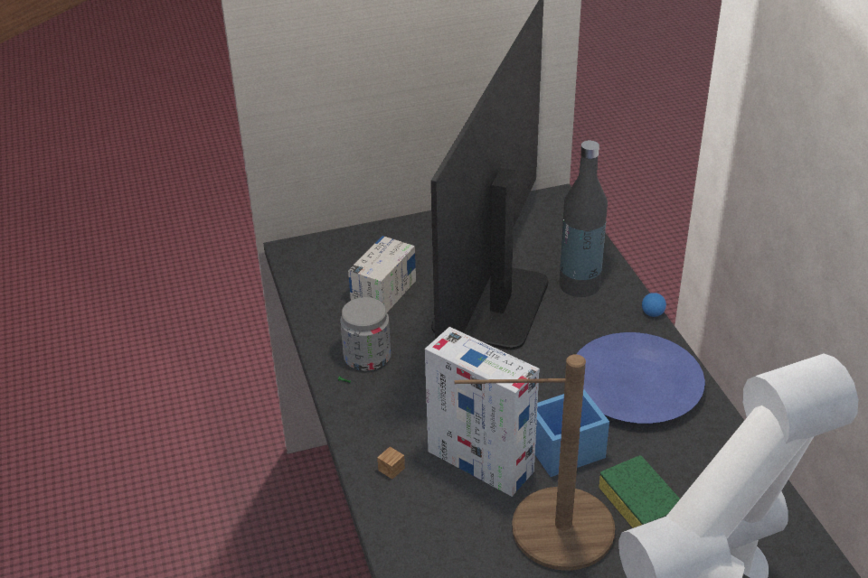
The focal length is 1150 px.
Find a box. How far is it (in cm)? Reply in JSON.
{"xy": [383, 272], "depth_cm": 203.7}
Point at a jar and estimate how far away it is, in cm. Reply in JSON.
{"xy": [365, 333], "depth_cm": 190.1}
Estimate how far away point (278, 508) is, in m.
2.528
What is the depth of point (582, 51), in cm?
419.5
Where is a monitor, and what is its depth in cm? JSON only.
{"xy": [488, 203], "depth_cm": 190.3}
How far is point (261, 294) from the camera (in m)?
3.118
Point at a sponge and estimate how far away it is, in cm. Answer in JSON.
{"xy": [637, 491], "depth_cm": 168.9}
